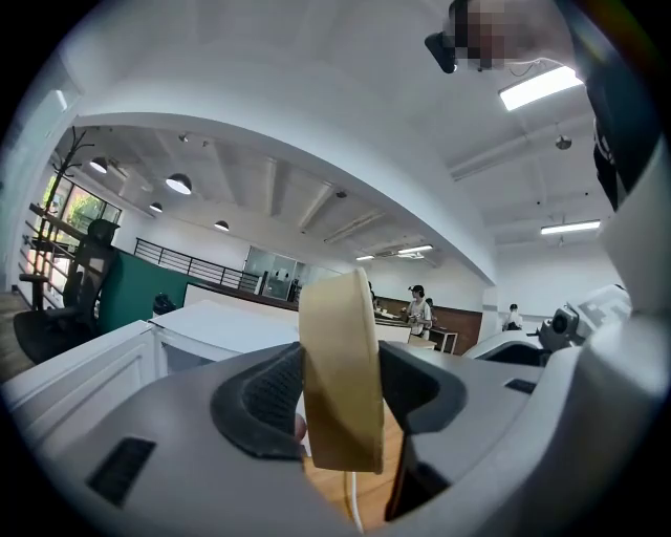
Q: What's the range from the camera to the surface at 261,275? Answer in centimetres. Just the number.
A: 591.3
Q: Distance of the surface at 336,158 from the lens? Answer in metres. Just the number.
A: 1.133
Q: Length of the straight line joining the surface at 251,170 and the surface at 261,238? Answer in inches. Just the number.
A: 111.1
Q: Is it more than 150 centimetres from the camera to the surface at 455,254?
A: yes
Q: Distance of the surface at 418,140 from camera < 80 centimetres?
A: no
